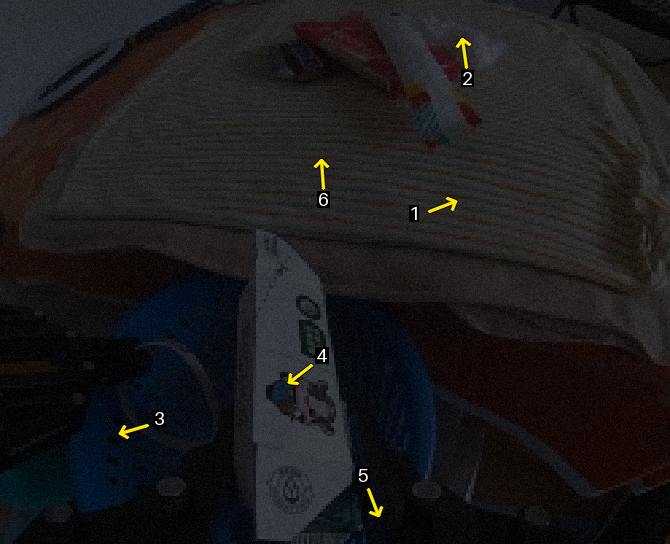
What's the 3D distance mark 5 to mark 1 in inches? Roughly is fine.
About 7 inches.
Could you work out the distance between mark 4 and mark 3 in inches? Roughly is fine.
About 9 inches.
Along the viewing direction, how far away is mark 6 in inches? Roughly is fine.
About 10 inches.
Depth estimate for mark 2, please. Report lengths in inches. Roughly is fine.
About 11 inches.
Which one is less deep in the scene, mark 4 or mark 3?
Mark 4.
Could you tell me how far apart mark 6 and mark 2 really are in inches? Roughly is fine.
About 8 inches.
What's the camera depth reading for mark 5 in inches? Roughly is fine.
About 3 inches.
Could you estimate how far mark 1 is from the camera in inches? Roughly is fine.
About 8 inches.
